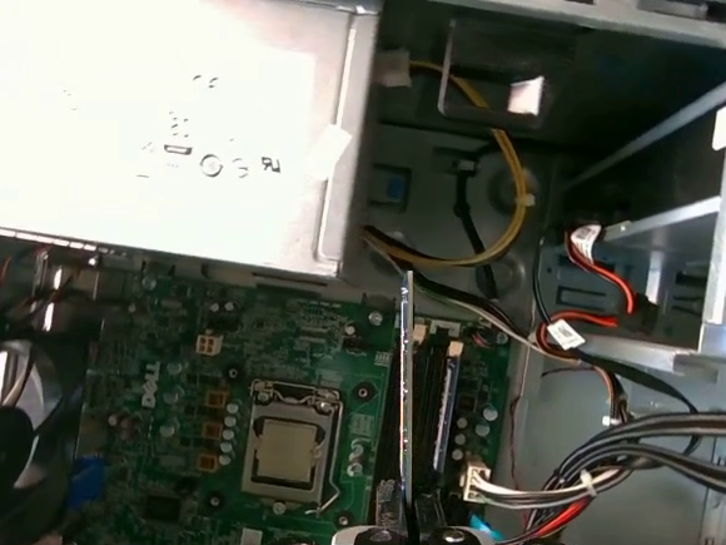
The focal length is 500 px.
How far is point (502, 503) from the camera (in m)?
0.25
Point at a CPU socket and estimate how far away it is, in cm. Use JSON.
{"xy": [294, 431], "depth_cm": 28.1}
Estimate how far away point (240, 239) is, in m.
0.14
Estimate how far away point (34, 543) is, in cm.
21.3
